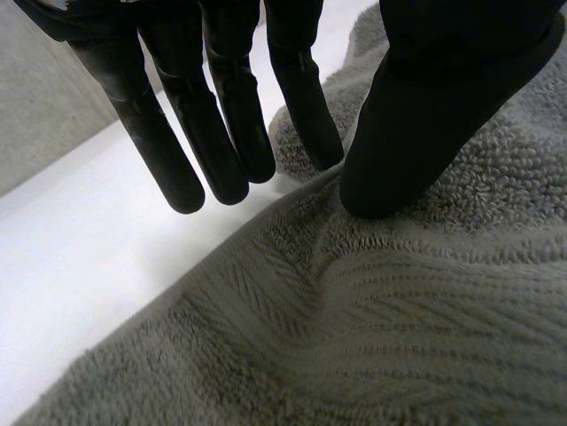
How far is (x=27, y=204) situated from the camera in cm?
46.3

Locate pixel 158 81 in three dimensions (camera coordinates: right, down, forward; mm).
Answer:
(-229, -245, 629)

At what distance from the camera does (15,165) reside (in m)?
0.524

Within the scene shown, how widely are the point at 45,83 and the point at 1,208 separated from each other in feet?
0.655

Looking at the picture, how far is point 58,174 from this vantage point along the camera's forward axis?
50.5 cm

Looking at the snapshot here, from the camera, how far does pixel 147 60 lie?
0.611 m

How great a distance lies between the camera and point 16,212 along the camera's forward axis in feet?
1.494

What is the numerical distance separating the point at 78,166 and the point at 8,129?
0.398 feet

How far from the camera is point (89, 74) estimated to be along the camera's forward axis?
561 mm

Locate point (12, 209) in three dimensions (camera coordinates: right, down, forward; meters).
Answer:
(-0.364, -0.008, 0.462)

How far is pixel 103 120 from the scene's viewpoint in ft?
1.928

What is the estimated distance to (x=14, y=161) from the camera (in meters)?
0.522

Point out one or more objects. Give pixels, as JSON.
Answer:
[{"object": "towel", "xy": [398, 319]}]
